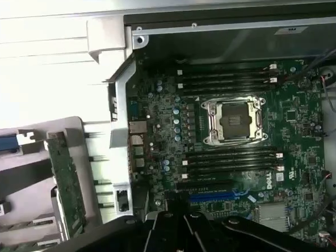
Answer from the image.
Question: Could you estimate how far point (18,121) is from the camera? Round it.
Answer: 14 inches

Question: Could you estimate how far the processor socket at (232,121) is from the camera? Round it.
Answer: 14 inches

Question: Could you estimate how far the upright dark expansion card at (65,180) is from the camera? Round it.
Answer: 12 inches

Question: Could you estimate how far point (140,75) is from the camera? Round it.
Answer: 14 inches

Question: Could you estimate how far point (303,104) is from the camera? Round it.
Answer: 14 inches

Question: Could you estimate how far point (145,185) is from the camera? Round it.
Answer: 13 inches

